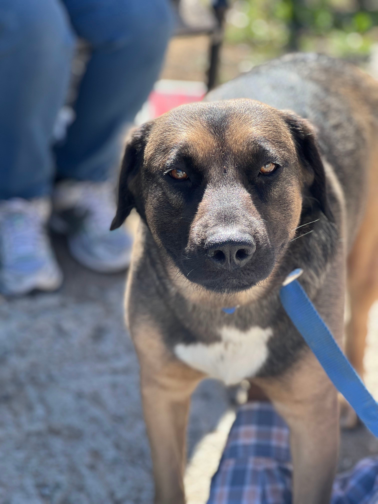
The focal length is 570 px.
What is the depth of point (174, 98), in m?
1.547
